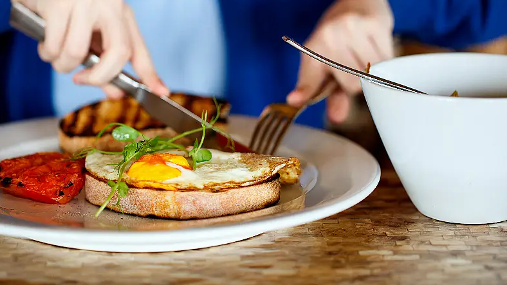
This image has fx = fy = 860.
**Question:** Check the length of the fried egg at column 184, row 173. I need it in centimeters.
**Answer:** 10.8

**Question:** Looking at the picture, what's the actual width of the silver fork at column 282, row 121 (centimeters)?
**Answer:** 2.1

